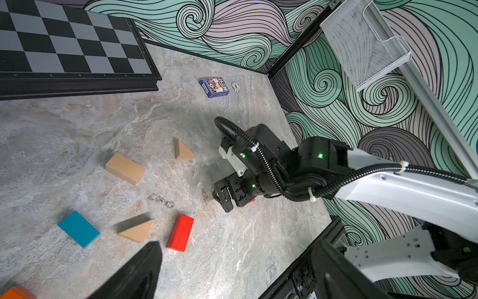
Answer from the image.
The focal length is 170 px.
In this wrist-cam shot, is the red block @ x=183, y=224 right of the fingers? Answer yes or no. no
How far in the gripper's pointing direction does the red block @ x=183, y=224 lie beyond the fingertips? Approximately 17.5 centimeters.
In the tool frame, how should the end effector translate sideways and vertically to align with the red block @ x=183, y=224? Left: 10.5 centimeters, then down: 18.3 centimeters.
